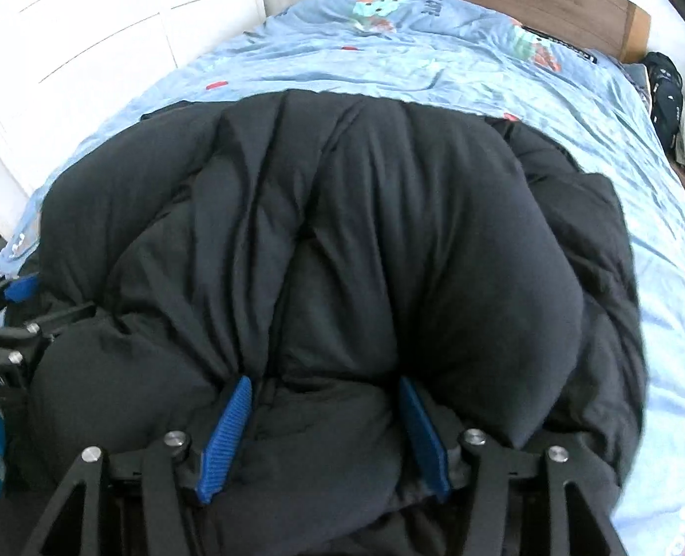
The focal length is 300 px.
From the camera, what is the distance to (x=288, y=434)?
92mm

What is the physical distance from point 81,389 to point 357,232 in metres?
0.12

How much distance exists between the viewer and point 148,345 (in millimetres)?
96

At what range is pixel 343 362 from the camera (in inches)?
4.14

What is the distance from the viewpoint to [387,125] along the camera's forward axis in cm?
12.2

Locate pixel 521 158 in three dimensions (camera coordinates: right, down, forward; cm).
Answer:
(12.6, -8.6, 17.6)

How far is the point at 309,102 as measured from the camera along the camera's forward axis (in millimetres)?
131

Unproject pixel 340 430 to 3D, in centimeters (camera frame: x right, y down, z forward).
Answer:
(0.0, 5.1, 9.4)

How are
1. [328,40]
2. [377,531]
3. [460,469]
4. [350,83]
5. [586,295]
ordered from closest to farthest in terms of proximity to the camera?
1. [460,469]
2. [377,531]
3. [586,295]
4. [350,83]
5. [328,40]

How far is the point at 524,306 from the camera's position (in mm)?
90

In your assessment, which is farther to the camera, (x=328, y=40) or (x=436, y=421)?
(x=328, y=40)

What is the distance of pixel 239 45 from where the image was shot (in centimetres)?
68.0

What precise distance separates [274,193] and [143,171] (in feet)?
0.28

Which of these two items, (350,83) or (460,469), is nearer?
(460,469)

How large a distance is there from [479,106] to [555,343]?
17.39 inches

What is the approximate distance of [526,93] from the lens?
0.44 metres

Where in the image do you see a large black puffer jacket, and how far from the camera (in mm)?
(378, 213), 110 mm

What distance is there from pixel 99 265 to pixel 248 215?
101mm

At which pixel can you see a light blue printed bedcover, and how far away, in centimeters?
(427, 50), 56.9 centimeters
